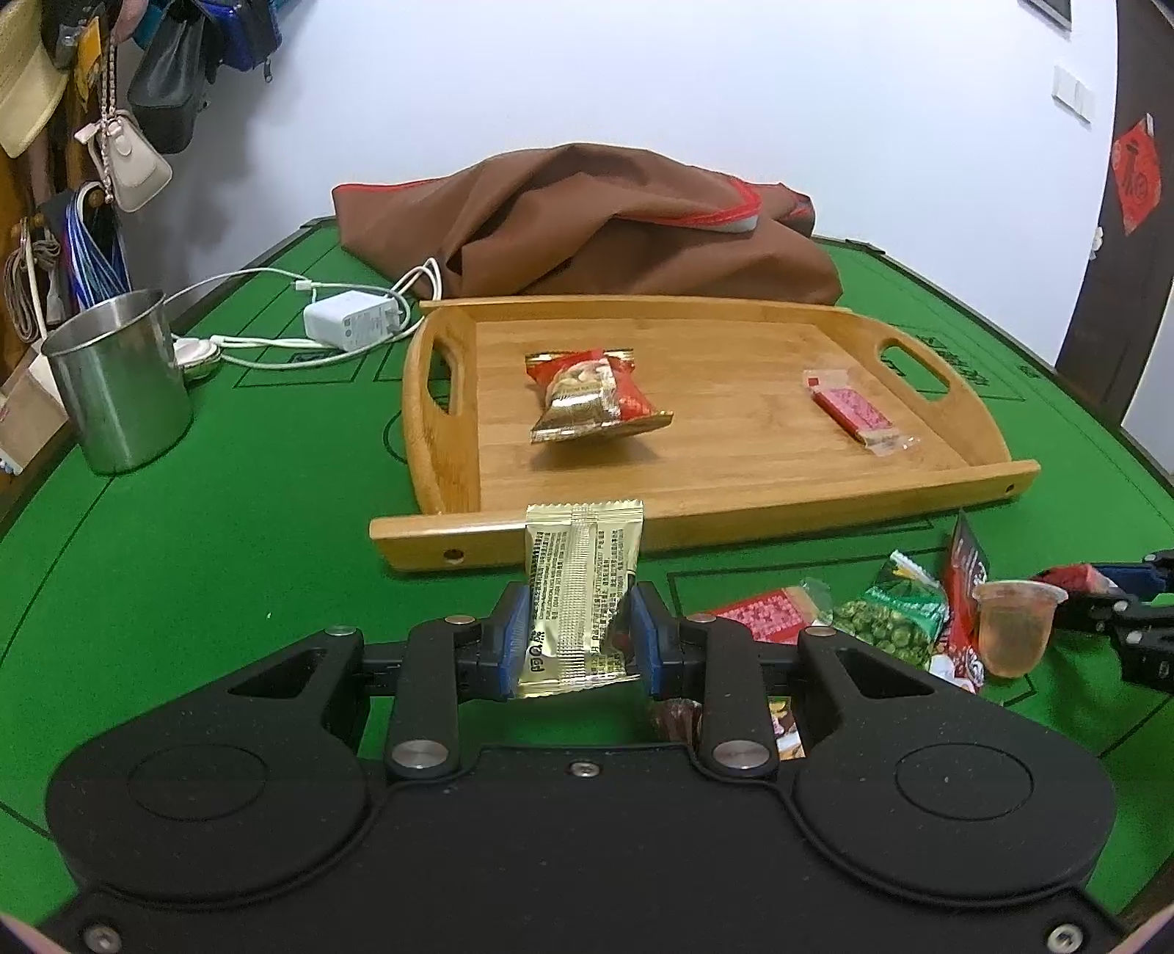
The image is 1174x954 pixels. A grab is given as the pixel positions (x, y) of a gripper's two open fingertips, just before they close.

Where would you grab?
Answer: [[525, 418], [675, 432]]

